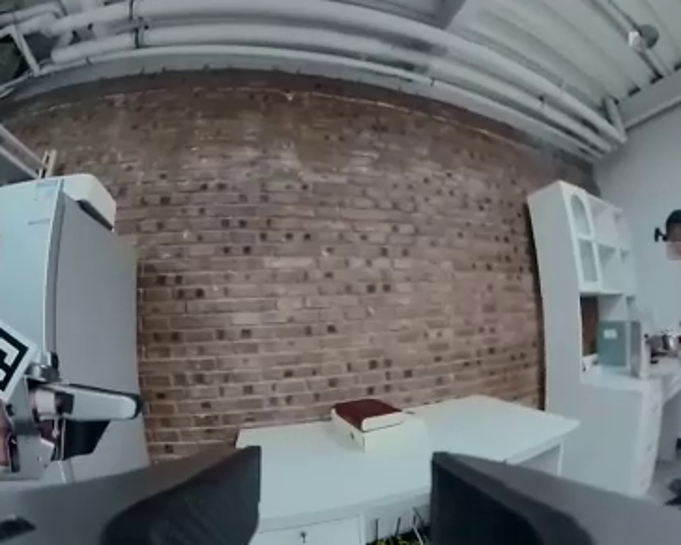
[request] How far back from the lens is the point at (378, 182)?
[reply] 141 cm
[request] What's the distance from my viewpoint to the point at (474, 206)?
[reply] 156 cm
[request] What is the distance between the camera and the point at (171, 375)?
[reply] 99 cm
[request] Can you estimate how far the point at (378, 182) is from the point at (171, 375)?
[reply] 130 cm
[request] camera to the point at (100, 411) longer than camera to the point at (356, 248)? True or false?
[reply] false
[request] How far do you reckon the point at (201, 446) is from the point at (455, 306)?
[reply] 137 cm
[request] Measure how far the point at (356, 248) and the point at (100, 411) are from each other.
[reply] 117 cm
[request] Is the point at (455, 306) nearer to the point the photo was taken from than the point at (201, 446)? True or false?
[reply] false
